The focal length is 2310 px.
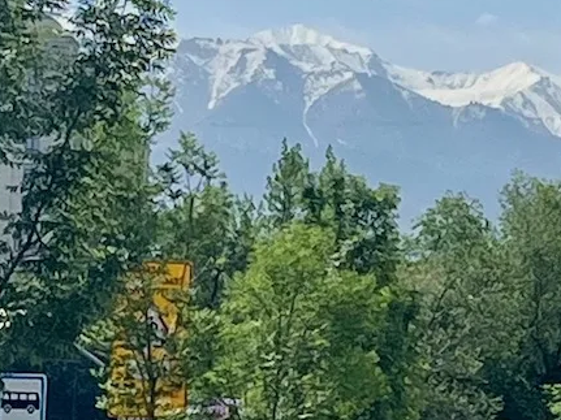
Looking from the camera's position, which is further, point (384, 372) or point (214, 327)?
point (384, 372)

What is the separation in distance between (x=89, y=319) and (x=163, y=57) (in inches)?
95.7

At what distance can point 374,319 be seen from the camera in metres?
49.9

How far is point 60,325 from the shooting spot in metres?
19.7

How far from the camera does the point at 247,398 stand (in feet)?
132

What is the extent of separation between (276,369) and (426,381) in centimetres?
3870

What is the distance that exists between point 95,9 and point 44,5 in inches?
18.0

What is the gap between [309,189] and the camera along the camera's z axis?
210 ft

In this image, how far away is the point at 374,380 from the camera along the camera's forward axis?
47.8 meters

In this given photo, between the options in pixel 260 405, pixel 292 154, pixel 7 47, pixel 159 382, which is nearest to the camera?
pixel 7 47

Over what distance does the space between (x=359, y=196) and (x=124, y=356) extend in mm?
33768

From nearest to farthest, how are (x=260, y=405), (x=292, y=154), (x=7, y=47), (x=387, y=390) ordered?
(x=7, y=47)
(x=260, y=405)
(x=387, y=390)
(x=292, y=154)

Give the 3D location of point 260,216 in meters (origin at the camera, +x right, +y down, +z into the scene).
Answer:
(-0.57, 0.19, 67.12)

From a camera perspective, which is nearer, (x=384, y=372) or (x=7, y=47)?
(x=7, y=47)

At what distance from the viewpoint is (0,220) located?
19981 mm

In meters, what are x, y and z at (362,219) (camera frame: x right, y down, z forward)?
(2.27, 0.25, 63.78)

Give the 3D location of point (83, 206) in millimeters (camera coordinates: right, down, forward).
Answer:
(-1719, -33, 20274)

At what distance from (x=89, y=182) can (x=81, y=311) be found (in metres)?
1.17

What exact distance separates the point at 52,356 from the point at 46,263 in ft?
3.06

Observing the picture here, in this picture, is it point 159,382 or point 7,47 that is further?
point 159,382

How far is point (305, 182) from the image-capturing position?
64288 millimetres

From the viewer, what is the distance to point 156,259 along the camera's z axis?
101 ft

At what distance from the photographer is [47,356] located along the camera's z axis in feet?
66.0
